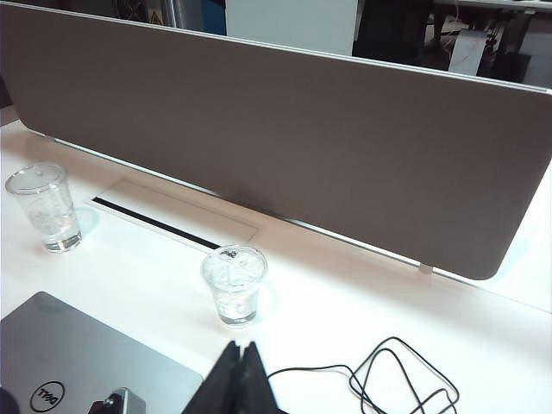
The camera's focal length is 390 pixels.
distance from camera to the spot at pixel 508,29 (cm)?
About 294.8 cm.
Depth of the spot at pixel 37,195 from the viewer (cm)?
Roughly 65.1 cm.
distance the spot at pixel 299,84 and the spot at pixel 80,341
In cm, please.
Estimated: 49.9 cm.
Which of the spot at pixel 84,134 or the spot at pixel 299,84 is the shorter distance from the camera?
The spot at pixel 299,84, it seems.
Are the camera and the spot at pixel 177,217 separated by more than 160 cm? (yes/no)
no
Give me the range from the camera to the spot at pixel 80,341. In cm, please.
56.3 cm from the camera.
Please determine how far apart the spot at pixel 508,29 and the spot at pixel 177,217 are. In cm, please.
Roughly 316.6 cm in a straight line.
